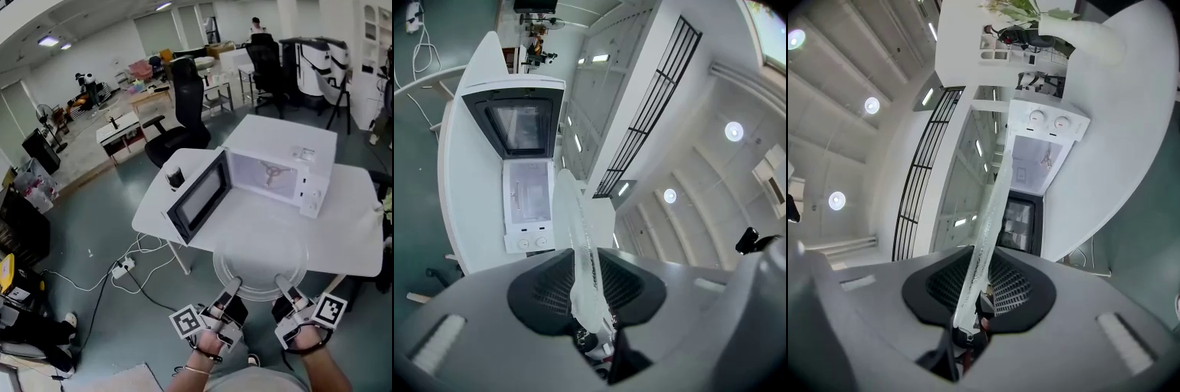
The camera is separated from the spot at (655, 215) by 4.78 meters.
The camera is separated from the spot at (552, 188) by 0.52 meters.
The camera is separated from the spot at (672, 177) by 4.20 meters.
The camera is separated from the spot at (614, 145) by 2.87 meters.
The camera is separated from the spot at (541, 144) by 0.41 meters.
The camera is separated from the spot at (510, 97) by 0.18 meters.
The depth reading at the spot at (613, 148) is 2.94 meters.
